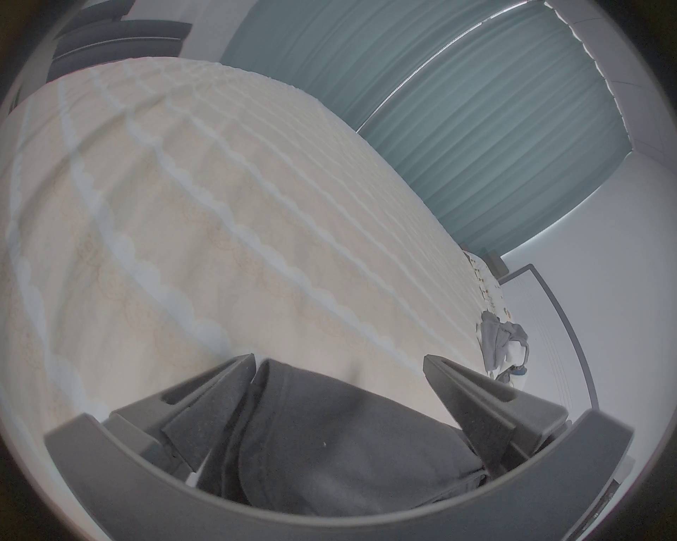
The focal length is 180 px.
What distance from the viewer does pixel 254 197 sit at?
0.17 m

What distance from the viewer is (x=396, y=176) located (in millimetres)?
886

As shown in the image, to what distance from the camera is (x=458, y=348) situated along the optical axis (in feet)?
1.04

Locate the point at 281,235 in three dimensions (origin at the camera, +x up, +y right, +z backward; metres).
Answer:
(0.033, -0.052, -0.168)

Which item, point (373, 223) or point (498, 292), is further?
point (498, 292)

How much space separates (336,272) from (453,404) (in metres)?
0.15

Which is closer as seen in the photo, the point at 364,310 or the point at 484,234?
the point at 364,310

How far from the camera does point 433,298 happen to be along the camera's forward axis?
13.58 inches

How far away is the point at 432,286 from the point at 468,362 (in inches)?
7.68

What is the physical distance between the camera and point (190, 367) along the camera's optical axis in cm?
7.5

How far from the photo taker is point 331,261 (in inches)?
7.71

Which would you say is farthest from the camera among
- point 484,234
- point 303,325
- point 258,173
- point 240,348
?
point 484,234

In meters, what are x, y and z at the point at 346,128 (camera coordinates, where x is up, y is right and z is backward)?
(0.745, 0.051, -0.807)

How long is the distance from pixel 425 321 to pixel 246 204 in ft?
0.96

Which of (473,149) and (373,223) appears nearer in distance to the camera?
(373,223)

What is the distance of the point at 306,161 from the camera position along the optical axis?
0.930ft

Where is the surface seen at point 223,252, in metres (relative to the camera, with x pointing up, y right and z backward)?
(0.013, -0.083, -0.121)

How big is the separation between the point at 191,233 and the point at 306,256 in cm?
10.1

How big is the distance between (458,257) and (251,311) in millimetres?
1077

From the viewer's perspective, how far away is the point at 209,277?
0.11m

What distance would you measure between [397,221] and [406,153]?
115.5 centimetres

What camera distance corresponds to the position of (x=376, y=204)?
1.284ft

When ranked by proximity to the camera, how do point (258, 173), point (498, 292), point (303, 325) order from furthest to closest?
point (498, 292) → point (258, 173) → point (303, 325)
